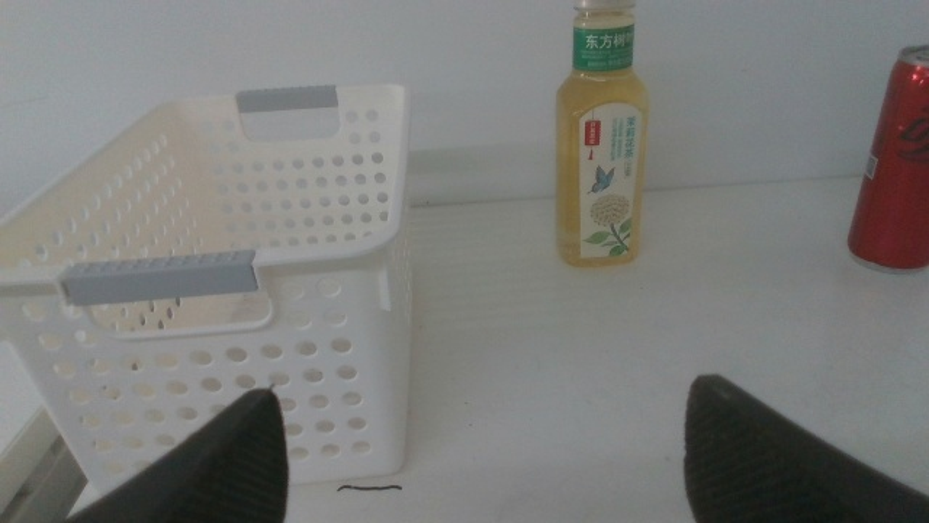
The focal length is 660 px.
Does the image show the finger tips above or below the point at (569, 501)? In the image, the finger tips are above the point at (569, 501).
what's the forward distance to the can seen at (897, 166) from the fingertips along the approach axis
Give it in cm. Counting only the direction the gripper points, the can seen at (897, 166) is ahead of the jaw tips by 32.9 cm.
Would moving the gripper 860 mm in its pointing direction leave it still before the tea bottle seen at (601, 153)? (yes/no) no
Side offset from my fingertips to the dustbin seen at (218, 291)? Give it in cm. The side-to-side move that centers the gripper on the dustbin seen at (218, 291) is 9.9 cm to the left.
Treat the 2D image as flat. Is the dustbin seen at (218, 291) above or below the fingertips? In the 2D image, the dustbin seen at (218, 291) is above the fingertips.
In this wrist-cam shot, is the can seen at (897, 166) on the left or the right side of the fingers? With respect to the fingers, the can seen at (897, 166) is located on the right.
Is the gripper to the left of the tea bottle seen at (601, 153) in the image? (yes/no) yes
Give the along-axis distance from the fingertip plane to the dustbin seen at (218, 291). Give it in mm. Along the tool axis, the dustbin seen at (218, 291) sits beyond the tool tip by 133 mm.
